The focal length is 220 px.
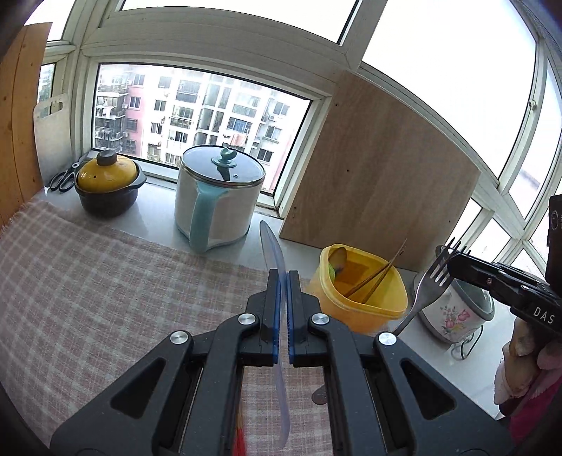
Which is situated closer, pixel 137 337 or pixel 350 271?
pixel 137 337

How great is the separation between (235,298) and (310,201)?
264 mm

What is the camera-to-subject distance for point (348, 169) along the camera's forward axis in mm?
451

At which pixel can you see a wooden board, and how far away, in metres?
[379,175], 0.461 metres

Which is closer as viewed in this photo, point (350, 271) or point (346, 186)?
point (350, 271)

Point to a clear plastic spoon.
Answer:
[270,246]

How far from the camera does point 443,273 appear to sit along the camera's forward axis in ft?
0.430

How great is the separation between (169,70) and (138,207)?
350mm

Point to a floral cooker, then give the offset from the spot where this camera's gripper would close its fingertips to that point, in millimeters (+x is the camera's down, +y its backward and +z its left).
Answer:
(457, 312), offset (174, -210, -402)

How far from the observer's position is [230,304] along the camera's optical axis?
0.330 metres

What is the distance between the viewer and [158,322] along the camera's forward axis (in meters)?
0.253

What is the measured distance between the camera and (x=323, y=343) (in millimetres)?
69

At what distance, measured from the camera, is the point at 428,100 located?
1.481 feet

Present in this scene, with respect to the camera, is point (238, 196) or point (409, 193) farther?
point (409, 193)

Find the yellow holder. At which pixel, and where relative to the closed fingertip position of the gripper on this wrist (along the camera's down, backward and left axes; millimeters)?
(362,291), offset (89, -219, -142)

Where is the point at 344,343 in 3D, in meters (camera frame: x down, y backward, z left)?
(0.042, -0.064, -0.022)

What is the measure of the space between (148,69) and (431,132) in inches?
29.13

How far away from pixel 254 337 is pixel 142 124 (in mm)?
628

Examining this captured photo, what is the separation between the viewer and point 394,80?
42.1 cm

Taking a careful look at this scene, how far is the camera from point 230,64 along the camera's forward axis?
1.183 ft

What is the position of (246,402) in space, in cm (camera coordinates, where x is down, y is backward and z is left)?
(24.0, -21.0, 4.7)
